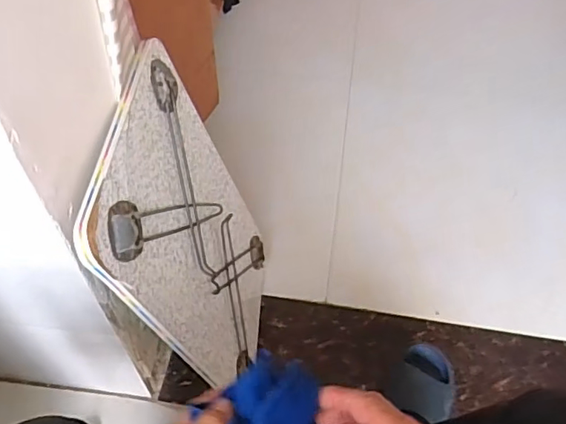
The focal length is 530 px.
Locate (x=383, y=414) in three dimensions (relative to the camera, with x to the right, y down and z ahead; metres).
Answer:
(0.079, 0.160, 0.421)

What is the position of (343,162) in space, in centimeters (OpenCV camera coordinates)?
(15.5, -12.8, 138.4)

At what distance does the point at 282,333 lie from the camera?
1.107m

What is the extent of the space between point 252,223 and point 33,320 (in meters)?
0.490

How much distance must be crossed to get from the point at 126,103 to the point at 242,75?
4.785ft

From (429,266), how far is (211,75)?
2.284ft

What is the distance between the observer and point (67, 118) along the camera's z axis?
581 mm

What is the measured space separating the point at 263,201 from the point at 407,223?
1.209ft

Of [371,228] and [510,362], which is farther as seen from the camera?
[371,228]

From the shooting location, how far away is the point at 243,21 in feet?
7.077

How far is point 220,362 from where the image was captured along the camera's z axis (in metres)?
0.886

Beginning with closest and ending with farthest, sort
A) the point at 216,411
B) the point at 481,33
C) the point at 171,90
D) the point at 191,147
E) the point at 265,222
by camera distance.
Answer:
the point at 216,411 < the point at 171,90 < the point at 191,147 < the point at 265,222 < the point at 481,33

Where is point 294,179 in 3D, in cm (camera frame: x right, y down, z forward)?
(3.0, -8.4, 138.0)

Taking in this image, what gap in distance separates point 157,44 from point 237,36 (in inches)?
56.31

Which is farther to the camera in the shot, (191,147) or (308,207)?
(308,207)

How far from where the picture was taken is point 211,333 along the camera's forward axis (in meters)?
0.866

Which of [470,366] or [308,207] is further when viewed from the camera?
[308,207]

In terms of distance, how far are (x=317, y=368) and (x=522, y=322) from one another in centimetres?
50.4

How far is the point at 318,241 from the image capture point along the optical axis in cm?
124.5

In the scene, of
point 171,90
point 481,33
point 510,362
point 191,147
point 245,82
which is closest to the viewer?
point 171,90

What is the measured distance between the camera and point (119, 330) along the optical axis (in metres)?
0.810

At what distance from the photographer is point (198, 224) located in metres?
0.845

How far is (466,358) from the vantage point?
1.071m
